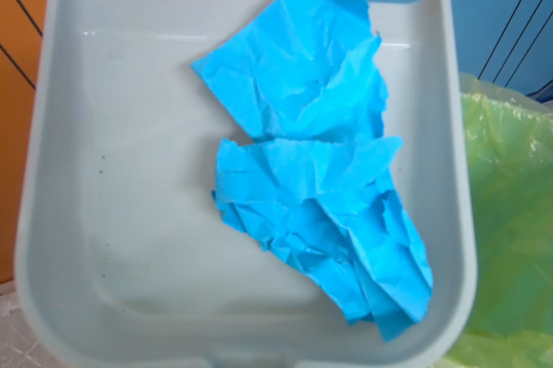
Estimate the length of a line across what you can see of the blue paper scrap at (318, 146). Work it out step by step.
Actual size ≈ 5.6 cm
Endpoints: (216, 168), (382, 134)
Size in the image = √((382 - 216)² + (168 - 134)²) = 169 px
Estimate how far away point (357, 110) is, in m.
0.10
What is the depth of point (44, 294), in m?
0.08
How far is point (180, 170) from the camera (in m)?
0.11
